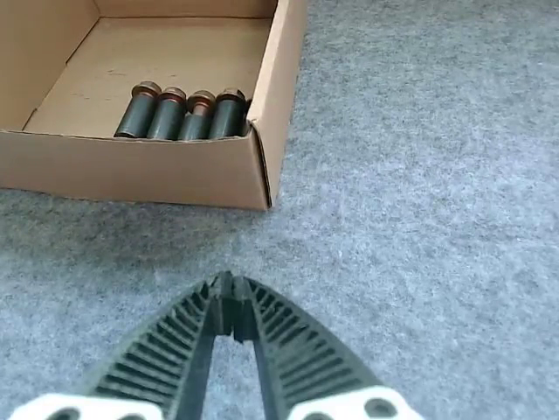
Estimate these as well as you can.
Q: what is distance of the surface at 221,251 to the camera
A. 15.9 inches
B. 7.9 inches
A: B.
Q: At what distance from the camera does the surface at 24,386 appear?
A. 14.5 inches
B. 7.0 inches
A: B.
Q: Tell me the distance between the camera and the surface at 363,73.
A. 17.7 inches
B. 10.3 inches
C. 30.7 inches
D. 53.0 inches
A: B.
